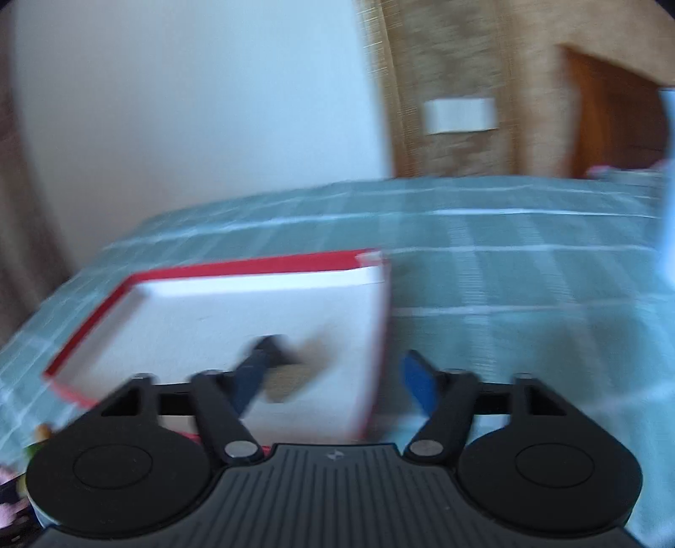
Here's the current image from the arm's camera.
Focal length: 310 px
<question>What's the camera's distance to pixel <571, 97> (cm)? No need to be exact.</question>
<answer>Around 66 centimeters.</answer>
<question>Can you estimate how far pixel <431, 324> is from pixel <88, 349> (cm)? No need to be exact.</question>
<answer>Just about 35 centimeters.</answer>
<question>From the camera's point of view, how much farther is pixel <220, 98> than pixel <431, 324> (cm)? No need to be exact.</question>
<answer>Roughly 47 centimeters farther from the camera.</answer>
